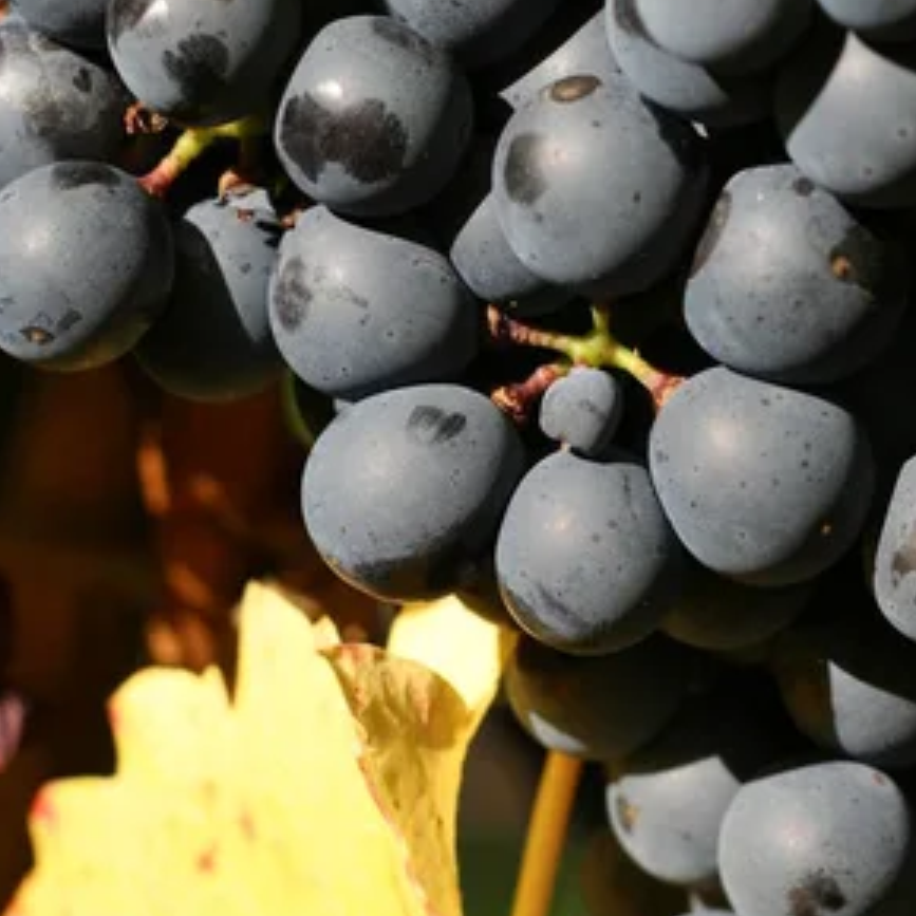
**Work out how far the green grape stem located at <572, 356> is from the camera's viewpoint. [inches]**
9.1

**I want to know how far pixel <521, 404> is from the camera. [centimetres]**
23.1

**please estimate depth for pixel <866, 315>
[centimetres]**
21.9

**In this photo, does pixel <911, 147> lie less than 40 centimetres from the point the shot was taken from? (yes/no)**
Yes.

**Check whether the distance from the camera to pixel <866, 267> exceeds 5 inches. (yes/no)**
Yes.

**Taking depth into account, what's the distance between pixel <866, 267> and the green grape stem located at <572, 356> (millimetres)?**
25

